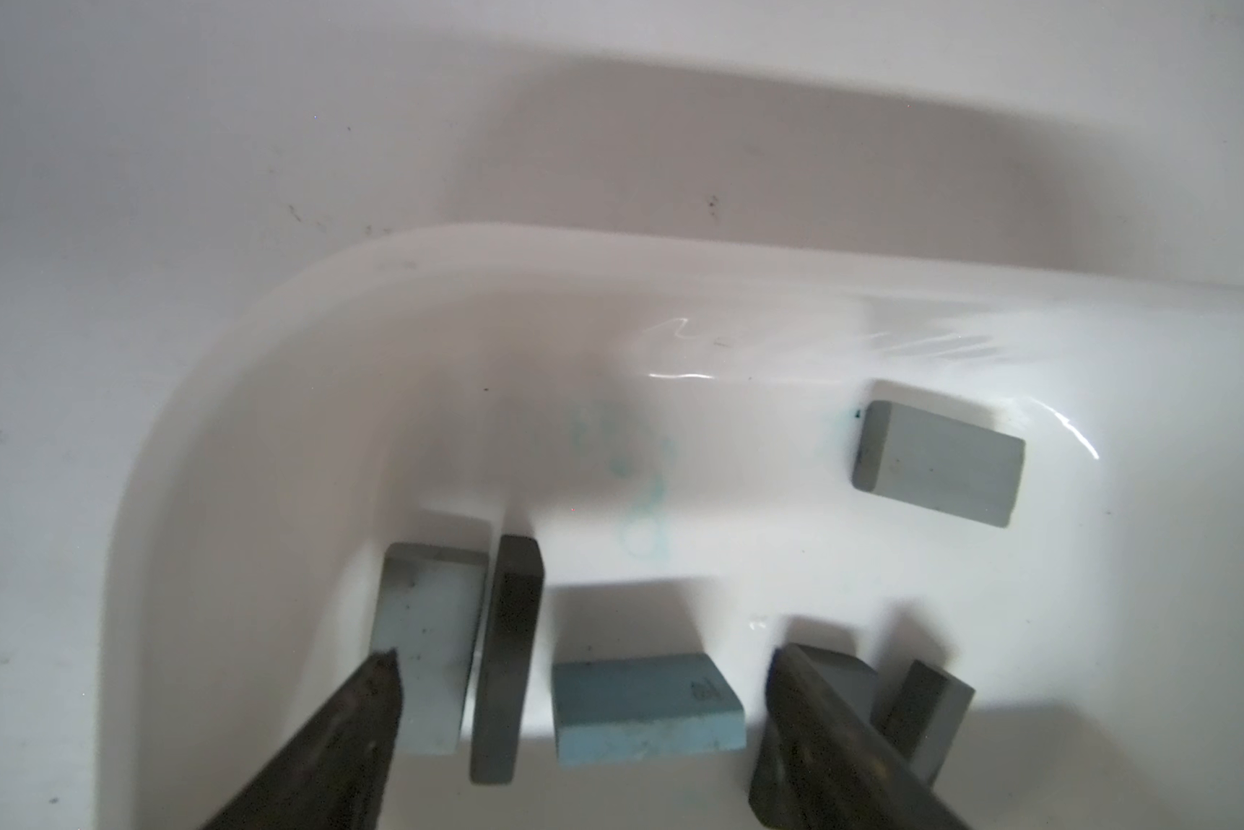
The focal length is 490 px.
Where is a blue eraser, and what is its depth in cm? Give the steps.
Position in the image: (645, 711)
Opposite edges: (554, 715), (739, 700)
Size in the image = √((739 - 554)² + (715 - 700)²) = 186 px
Real size ≈ 4.5 cm
Distance from the camera = focal length × real size / size in the image = 490 × 4.5 / 186 = 11.9 cm
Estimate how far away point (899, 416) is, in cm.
13.3
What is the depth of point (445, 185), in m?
0.126
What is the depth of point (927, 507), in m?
0.136
